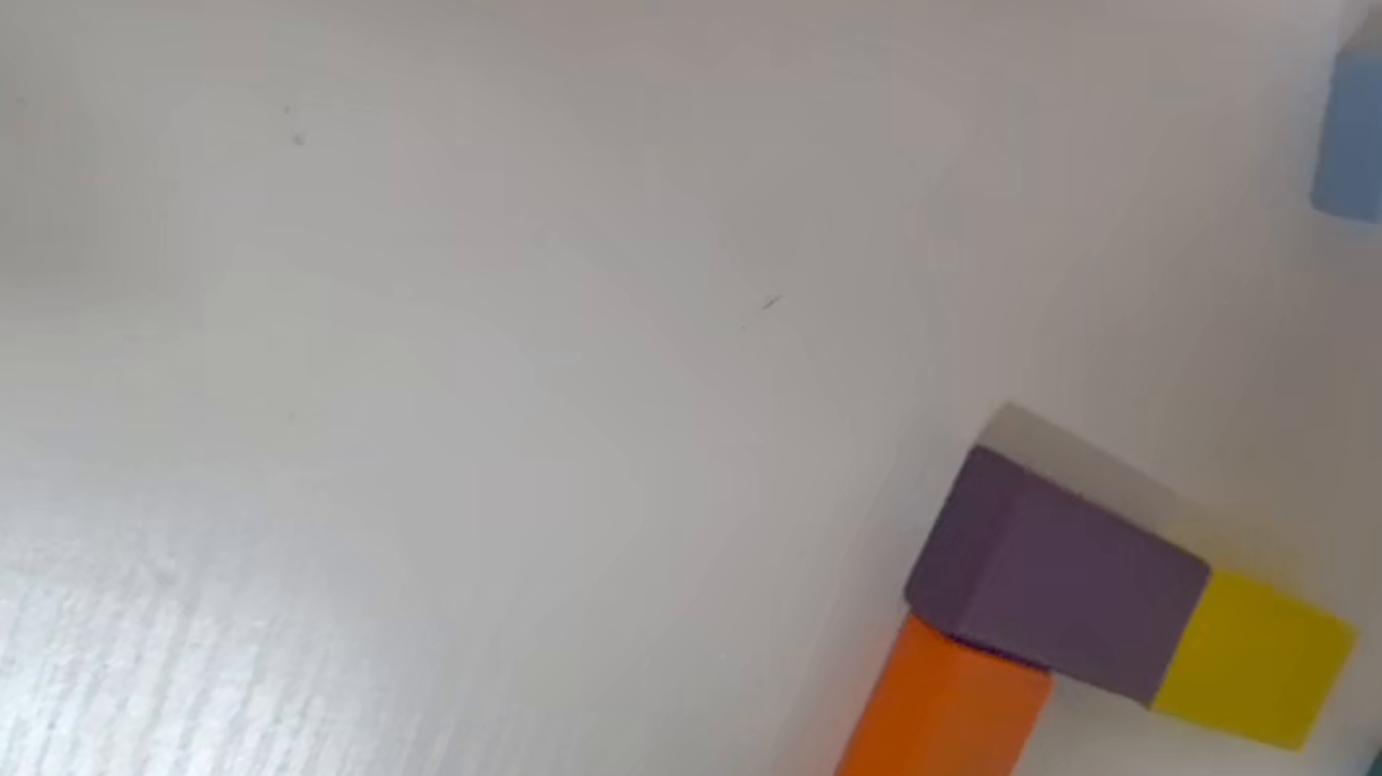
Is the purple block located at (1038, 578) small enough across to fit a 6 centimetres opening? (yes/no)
yes
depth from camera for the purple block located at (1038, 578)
22.9 centimetres
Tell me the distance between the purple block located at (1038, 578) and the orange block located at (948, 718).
2.8 centimetres
